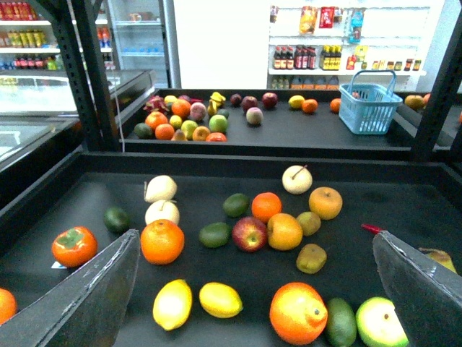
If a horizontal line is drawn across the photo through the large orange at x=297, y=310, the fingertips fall above it.
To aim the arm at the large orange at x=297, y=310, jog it 9.9 centimetres to the right and 34.7 centimetres down.
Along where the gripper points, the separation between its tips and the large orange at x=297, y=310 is 21.7 centimetres.
